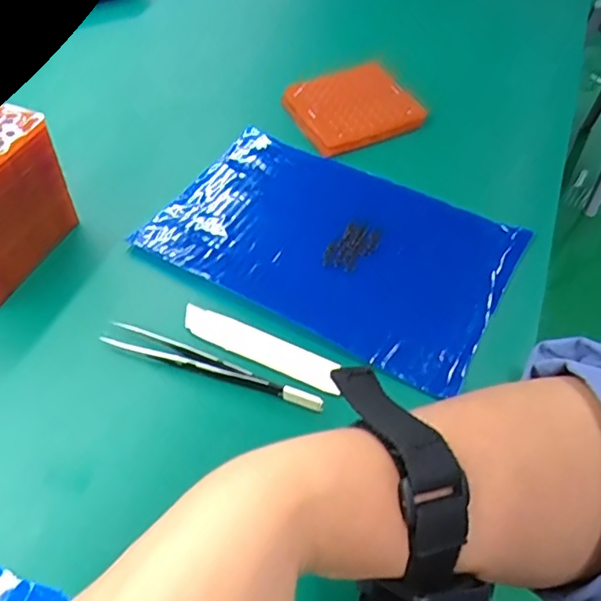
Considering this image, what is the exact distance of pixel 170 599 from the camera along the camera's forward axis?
0.148 meters

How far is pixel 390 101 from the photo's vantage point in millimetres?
452

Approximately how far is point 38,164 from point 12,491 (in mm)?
181

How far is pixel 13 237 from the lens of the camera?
328mm

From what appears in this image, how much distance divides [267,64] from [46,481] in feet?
1.588

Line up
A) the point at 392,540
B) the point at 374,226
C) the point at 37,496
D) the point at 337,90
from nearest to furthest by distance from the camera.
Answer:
the point at 392,540, the point at 37,496, the point at 374,226, the point at 337,90

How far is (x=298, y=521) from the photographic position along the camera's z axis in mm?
168

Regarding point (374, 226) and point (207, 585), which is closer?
point (207, 585)

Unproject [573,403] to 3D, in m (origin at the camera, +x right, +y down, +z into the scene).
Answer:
(0.115, 0.043, 0.239)

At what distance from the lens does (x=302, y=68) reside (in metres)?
0.573

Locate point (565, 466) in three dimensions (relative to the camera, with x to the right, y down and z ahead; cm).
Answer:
(10.3, 6.5, 22.1)

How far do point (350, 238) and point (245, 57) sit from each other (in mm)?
351

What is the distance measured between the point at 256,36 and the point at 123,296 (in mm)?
377

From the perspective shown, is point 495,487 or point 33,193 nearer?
point 495,487

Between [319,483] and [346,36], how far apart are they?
1.423 feet

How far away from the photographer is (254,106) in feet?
2.163

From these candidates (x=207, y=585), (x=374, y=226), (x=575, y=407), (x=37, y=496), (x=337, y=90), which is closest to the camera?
(x=207, y=585)

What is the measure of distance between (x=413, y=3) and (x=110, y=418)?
0.335 meters

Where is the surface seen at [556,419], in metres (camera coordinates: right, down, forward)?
(0.105, 0.049, 0.234)

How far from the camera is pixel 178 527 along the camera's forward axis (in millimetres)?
162

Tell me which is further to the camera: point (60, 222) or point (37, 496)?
point (60, 222)

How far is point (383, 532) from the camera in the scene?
0.187 meters

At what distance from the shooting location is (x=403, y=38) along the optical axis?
42.5 cm
